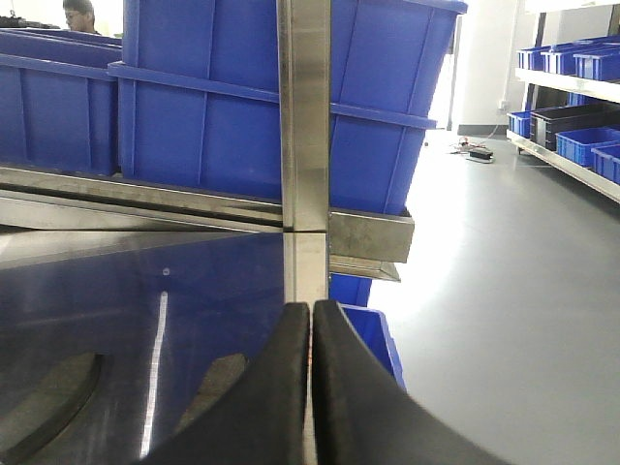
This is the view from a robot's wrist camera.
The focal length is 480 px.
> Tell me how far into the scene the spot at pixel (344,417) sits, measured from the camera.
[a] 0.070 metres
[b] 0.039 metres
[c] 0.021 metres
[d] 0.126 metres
a
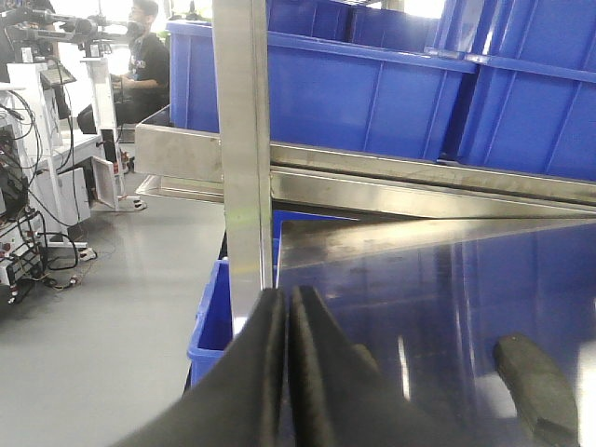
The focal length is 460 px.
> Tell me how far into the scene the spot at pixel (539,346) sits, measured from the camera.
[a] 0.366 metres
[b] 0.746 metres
a
